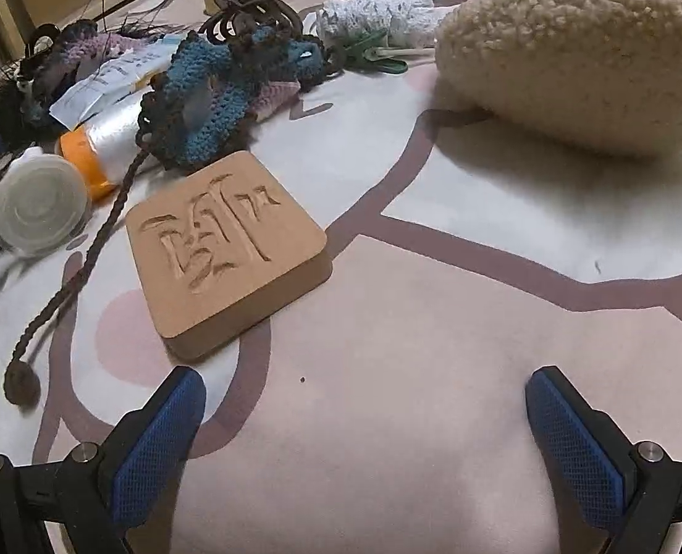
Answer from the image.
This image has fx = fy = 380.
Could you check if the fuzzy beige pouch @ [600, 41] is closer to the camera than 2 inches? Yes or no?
no
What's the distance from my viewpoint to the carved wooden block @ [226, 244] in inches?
4.9 inches
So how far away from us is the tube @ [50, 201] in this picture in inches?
6.0 inches
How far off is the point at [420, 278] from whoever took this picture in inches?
4.8 inches
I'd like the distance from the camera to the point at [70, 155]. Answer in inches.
5.8 inches
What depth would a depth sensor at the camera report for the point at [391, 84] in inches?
7.8 inches
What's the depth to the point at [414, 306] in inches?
4.6 inches
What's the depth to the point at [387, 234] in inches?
5.3 inches
